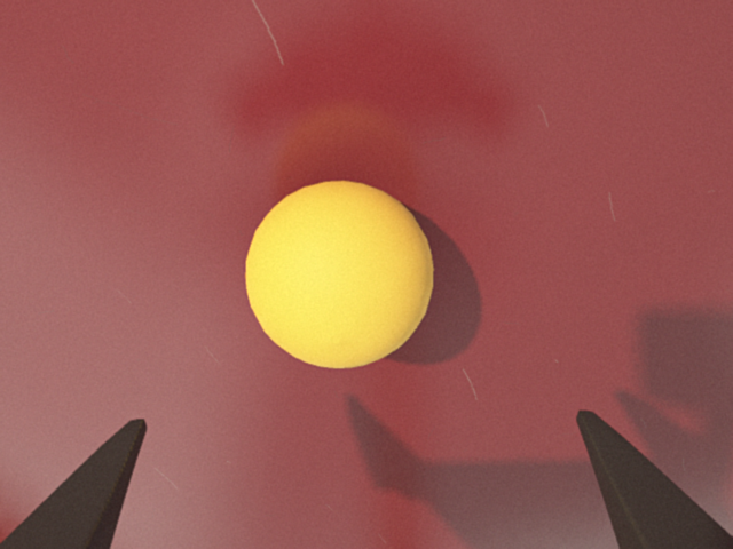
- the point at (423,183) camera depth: 7.2 inches
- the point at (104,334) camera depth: 8.8 inches
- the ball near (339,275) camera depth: 5.7 inches
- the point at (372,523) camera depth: 12.1 inches
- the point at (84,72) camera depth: 6.4 inches
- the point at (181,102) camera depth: 6.6 inches
